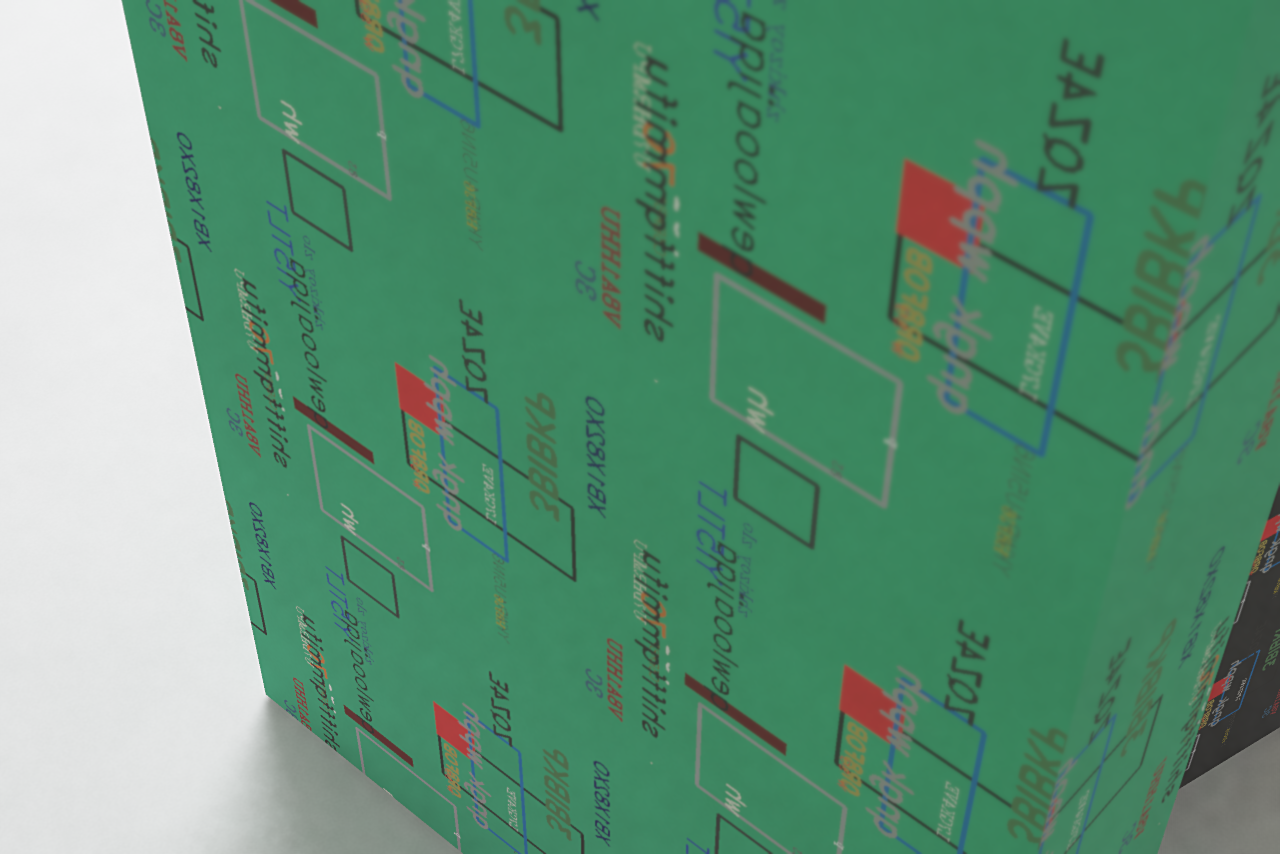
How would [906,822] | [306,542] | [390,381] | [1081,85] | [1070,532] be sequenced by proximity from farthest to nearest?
[306,542]
[390,381]
[906,822]
[1070,532]
[1081,85]

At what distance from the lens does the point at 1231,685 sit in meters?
0.452

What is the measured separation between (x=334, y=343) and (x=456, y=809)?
0.126 m

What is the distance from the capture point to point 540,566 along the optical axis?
1.188ft

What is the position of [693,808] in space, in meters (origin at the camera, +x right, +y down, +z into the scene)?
(0.009, 0.067, 0.373)

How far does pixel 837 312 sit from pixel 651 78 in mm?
38

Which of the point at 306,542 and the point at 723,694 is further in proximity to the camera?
the point at 306,542

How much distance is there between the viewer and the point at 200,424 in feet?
1.810

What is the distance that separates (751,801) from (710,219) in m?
0.122

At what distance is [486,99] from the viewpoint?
295 millimetres

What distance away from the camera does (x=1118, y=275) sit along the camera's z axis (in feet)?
0.760

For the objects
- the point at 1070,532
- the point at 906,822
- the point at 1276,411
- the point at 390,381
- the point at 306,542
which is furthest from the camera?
the point at 306,542

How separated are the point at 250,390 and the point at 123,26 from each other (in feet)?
1.009

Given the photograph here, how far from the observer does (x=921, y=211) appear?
247mm

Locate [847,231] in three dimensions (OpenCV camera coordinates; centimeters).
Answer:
(2.5, -2.4, 25.8)

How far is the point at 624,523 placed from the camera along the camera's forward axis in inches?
13.17

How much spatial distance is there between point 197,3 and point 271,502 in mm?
122

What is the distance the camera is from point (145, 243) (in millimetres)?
600

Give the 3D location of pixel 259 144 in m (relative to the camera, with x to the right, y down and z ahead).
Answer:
(-0.062, -0.046, 0.347)

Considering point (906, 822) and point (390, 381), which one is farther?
point (390, 381)

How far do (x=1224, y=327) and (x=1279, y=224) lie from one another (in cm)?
1.3

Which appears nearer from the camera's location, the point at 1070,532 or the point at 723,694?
the point at 1070,532

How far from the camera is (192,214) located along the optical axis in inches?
14.89
